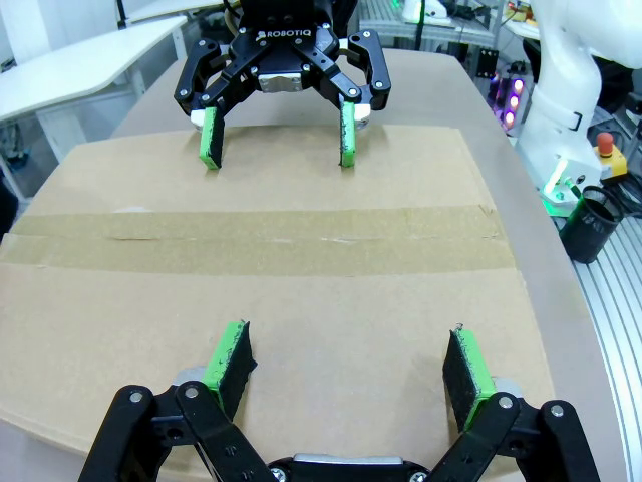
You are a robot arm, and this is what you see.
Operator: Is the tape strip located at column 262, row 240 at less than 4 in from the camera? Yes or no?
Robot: No.
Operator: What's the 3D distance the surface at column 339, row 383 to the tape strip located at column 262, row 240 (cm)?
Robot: ~9.0 cm
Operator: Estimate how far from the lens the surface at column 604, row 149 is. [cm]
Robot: 55.7 cm from the camera.
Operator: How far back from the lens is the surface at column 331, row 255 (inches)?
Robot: It's about 7.4 in away.
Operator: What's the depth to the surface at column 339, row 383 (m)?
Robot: Around 0.137 m.
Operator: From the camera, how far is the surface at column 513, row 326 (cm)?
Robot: Estimated at 15.4 cm.
